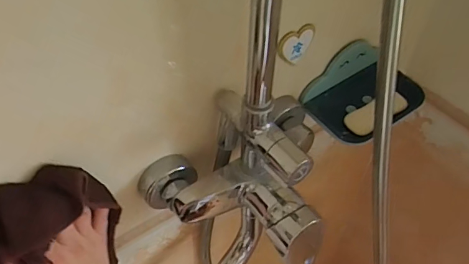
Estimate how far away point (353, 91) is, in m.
0.466
